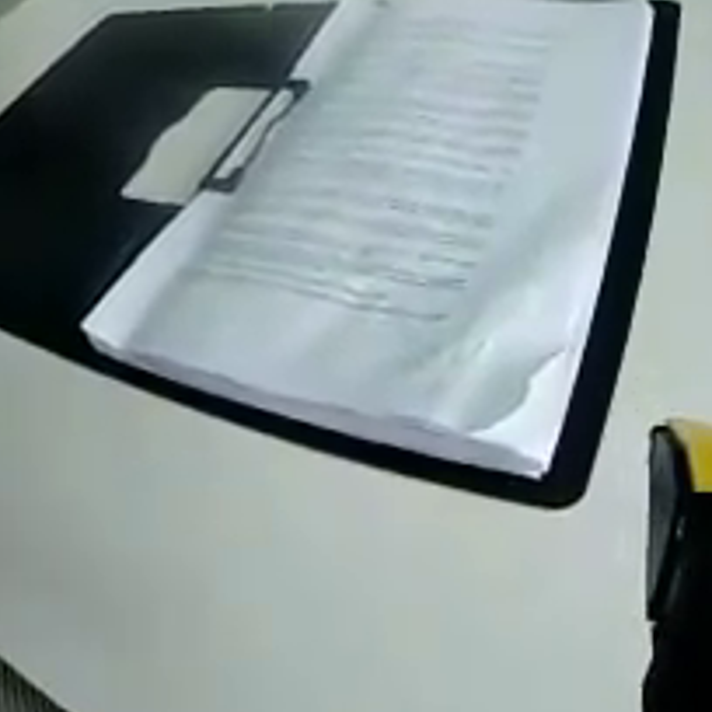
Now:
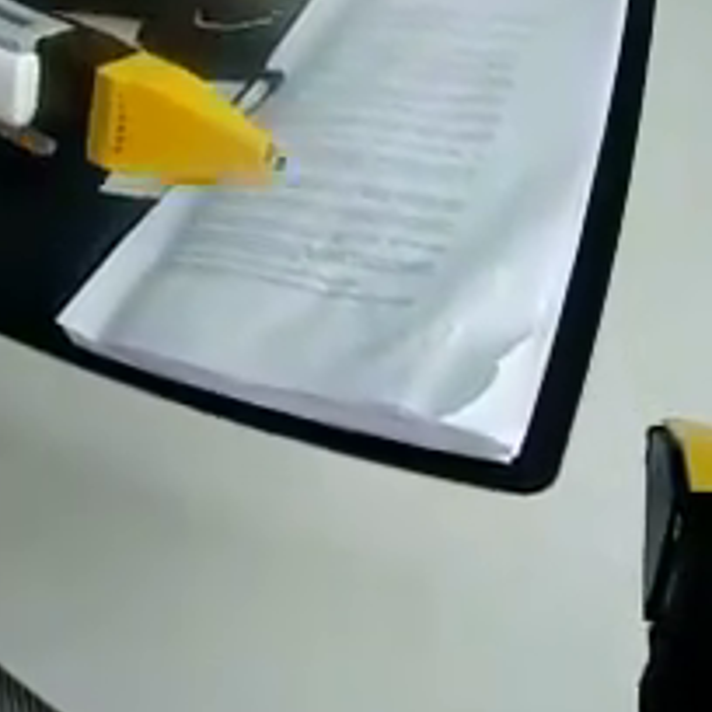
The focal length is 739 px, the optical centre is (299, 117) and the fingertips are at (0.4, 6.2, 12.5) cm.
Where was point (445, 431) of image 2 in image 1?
[473, 445]
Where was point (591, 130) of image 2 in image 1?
[618, 149]
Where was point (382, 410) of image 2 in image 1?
[410, 423]
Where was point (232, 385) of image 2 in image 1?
[258, 396]
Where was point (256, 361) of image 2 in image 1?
[284, 372]
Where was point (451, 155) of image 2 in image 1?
[478, 170]
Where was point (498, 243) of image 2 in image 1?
[528, 260]
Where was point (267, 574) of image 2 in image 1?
[285, 582]
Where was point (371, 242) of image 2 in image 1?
[401, 256]
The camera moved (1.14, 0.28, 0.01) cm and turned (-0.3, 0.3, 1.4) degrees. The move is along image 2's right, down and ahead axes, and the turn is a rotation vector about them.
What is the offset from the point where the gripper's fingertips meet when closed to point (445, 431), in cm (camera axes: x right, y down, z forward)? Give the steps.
In image 1: (473, 445)
Lens distortion: too large to triangulate
Estimated depth ≈ 22.4 cm
Right of the camera ≈ 4.8 cm
Down from the camera ≈ 10.3 cm
Offset = (right, down, depth) - fingertips = (4.8, 10.3, 22.4) - (0.4, 6.2, 12.5) = (4.4, 4.1, 9.9) cm
Would closing now pinch that exact spot? no
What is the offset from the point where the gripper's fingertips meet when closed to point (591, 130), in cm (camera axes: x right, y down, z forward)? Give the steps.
In image 1: (618, 149)
Lens distortion: too large to triangulate
Estimated depth ≈ 32.0 cm
Right of the camera ≈ 13.4 cm
Down from the camera ≈ 0.6 cm
Offset = (right, down, depth) - fingertips = (13.4, 0.6, 32.0) - (0.4, 6.2, 12.5) = (13.0, -5.6, 19.5) cm
Would closing now pinch that exact spot? no
